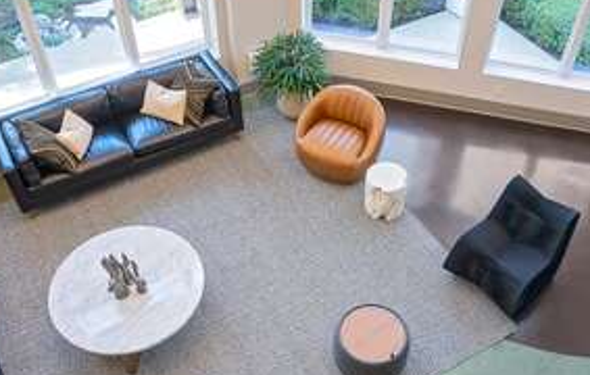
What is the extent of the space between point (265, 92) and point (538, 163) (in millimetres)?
3694

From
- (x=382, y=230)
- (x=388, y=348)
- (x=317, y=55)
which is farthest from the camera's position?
(x=317, y=55)

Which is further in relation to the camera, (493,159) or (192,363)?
(493,159)

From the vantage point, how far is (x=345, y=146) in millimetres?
7543

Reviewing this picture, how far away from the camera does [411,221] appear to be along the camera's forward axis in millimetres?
7120

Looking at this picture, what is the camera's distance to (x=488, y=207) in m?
7.33

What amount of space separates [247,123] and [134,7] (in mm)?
1966

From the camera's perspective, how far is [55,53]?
7.90 meters

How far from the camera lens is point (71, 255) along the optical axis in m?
6.38

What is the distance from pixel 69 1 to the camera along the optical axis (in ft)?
24.9

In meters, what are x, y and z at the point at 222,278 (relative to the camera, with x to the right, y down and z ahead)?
(-0.74, 0.93, 6.62)

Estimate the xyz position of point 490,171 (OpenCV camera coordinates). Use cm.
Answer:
(239, -18, 779)

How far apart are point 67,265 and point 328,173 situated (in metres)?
2.96

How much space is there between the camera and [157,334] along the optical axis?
5.68 metres

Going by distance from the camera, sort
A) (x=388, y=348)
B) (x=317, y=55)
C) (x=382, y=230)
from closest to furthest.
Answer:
1. (x=388, y=348)
2. (x=382, y=230)
3. (x=317, y=55)

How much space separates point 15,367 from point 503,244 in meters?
4.76

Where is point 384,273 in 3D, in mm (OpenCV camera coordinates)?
(928, 895, 6599)

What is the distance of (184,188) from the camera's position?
759 cm

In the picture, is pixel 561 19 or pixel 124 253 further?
pixel 561 19

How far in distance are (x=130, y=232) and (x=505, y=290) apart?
3722mm

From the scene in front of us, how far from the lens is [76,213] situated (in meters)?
7.35

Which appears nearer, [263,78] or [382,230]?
[382,230]

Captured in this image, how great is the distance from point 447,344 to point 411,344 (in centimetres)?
34
